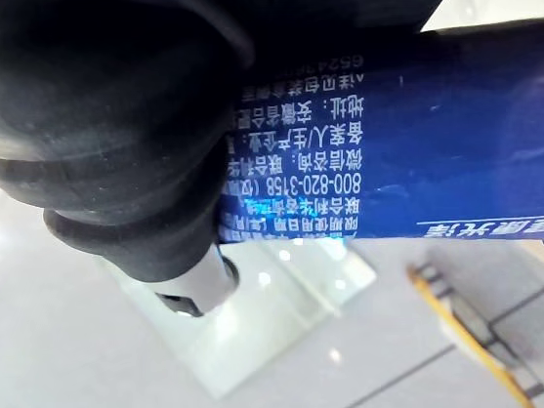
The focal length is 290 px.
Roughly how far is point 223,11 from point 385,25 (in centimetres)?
3.8

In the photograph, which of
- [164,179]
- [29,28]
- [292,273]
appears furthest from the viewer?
[292,273]

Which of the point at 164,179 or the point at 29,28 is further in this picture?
the point at 164,179

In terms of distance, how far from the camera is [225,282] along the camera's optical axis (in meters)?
0.096

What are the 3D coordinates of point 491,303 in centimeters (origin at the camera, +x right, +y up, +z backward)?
(47.4, -21.5, -67.1)

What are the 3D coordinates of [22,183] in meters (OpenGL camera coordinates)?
(-0.045, 0.004, -0.050)

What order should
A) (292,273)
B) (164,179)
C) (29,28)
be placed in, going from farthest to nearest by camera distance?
(292,273) > (164,179) > (29,28)

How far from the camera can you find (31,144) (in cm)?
4.3

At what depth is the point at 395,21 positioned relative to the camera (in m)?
0.066

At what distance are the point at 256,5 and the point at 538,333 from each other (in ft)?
2.983

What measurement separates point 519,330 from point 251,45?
2.895 feet

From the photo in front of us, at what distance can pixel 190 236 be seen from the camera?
0.227 feet

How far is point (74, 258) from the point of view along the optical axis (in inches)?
31.46

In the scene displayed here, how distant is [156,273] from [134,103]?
44 mm

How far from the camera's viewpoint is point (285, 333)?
0.763 m

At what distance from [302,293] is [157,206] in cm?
73.1

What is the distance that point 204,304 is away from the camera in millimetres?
93

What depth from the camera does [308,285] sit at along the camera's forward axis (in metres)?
0.746

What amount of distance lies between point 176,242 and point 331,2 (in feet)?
0.192

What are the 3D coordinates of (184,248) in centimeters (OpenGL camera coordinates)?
(-2.1, -1.1, -7.0)

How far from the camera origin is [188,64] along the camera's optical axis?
0.170 ft

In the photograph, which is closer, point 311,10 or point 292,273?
point 311,10

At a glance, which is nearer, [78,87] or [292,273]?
[78,87]
